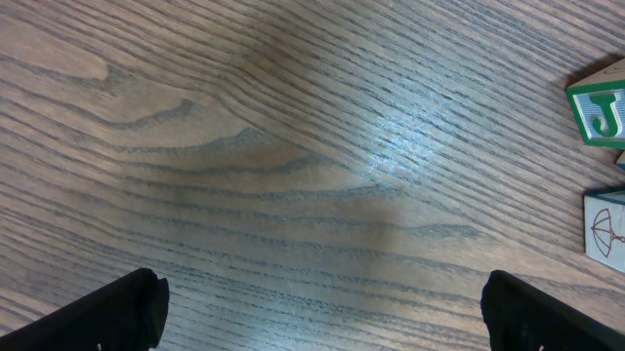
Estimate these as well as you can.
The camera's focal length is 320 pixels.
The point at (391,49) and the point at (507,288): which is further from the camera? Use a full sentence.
Depth comparison of the point at (391,49) and the point at (507,288): the farther is the point at (391,49).
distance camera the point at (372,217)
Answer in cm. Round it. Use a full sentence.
From the viewpoint of this photo, the point at (372,217) is 15 centimetres away.
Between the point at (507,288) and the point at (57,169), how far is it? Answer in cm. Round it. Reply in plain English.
Straight-line distance, the point at (57,169) to the point at (507,288): 18 centimetres.
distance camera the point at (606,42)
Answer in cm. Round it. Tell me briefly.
The depth of the point at (606,42) is 14 centimetres.
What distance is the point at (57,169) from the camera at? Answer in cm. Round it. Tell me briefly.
The depth of the point at (57,169) is 15 centimetres.
